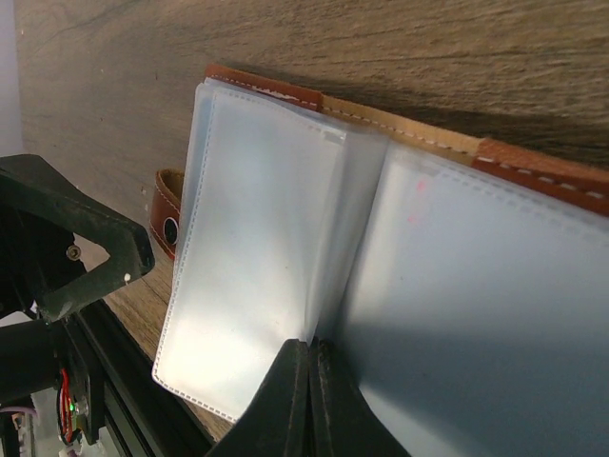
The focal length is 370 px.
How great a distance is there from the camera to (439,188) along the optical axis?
0.071m

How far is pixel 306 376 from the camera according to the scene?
7.4 cm

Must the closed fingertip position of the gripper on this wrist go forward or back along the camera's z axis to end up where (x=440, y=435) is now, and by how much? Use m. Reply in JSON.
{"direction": "back", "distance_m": 0.020}

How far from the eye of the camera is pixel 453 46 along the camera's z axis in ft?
0.229

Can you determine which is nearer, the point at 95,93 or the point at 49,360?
the point at 95,93

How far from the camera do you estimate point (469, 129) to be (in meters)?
0.069

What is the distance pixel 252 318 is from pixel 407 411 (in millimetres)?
46

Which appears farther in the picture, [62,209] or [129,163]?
[129,163]

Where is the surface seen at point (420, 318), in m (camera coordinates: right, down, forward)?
(0.024, 0.018, 0.076)

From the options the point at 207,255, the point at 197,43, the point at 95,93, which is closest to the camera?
the point at 207,255

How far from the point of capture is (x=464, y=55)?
69mm

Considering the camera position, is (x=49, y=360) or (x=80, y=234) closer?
(x=80, y=234)

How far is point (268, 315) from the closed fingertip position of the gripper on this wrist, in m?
0.016

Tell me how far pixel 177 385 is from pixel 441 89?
0.118 m

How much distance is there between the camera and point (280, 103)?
91 mm

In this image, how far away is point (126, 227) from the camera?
4.35 inches

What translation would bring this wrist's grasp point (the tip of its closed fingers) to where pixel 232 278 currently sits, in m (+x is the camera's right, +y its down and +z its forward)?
(-0.022, -0.020, 0.011)

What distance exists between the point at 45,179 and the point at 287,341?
103 mm

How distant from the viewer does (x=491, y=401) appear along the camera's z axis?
68 mm

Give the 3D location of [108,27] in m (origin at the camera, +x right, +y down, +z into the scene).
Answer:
(-0.110, -0.114, 0.208)

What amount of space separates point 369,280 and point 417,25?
54mm

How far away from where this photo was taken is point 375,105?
0.274 ft

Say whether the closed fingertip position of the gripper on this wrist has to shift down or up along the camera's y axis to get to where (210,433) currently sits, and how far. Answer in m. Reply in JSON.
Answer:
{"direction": "down", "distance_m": 0.053}

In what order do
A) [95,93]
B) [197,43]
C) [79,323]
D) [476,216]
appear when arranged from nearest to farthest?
[476,216], [197,43], [95,93], [79,323]

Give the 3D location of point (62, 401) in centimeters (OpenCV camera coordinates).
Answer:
(-20.5, 14.7, 31.3)

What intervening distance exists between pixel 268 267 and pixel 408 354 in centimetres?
4.0

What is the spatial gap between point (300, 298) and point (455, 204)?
0.042 m
